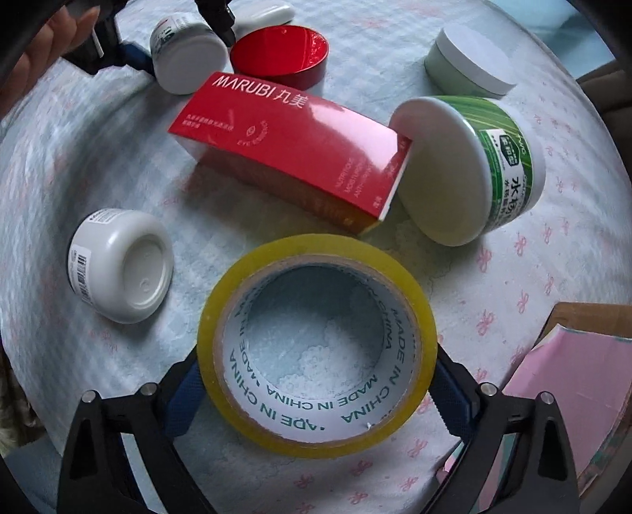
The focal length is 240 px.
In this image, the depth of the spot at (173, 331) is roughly 11.0 cm.
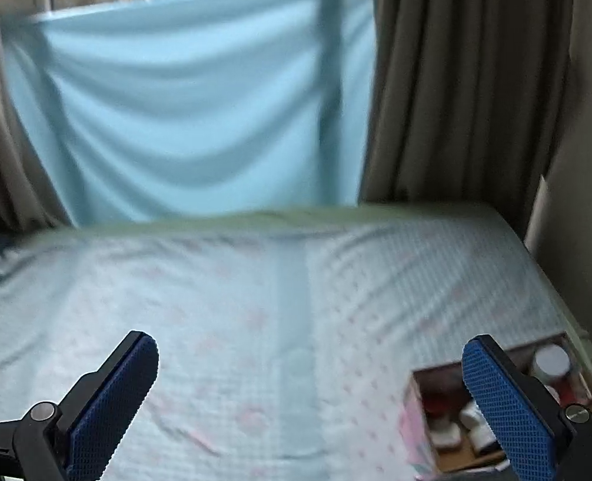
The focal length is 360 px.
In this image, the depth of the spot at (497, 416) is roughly 8.2 cm.
